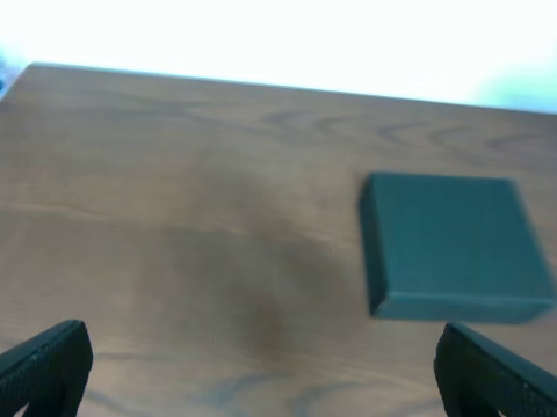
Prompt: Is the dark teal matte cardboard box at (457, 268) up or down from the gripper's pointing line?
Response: down

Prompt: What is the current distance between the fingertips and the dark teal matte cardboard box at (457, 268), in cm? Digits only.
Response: 42.0

